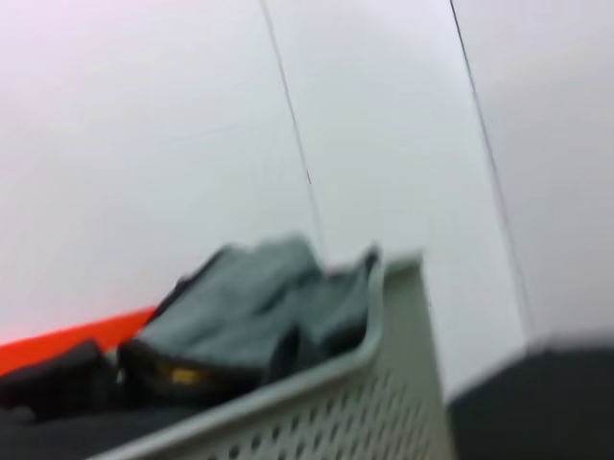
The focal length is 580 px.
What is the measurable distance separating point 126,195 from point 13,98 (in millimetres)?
108

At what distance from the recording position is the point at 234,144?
1.835 ft

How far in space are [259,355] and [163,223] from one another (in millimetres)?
236

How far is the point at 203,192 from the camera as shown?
528 millimetres

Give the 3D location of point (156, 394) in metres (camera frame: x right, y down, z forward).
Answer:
(-0.070, 0.079, 0.286)

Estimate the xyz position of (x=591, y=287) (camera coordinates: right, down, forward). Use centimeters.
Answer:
(39.7, 7.6, 80.7)

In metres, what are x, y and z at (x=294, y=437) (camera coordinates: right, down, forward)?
(-0.003, 0.083, 0.239)

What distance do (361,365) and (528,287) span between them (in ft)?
2.195

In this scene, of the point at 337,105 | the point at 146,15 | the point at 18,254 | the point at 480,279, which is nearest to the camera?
the point at 18,254

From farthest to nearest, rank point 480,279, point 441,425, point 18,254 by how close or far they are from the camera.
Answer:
point 480,279, point 18,254, point 441,425

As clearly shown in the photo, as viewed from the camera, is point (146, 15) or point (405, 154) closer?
point (146, 15)

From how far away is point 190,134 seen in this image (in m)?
0.530

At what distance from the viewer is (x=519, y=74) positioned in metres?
0.840

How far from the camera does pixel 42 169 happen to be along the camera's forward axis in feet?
1.464

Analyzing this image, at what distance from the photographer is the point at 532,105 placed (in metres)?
0.833

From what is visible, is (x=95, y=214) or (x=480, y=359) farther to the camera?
(x=480, y=359)

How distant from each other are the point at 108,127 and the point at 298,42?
0.831 feet

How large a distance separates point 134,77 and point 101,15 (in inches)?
2.20

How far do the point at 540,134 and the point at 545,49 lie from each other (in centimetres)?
11.6

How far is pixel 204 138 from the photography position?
53.9 centimetres

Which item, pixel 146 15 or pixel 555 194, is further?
pixel 555 194

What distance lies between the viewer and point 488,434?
21.58 inches

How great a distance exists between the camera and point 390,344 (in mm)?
283
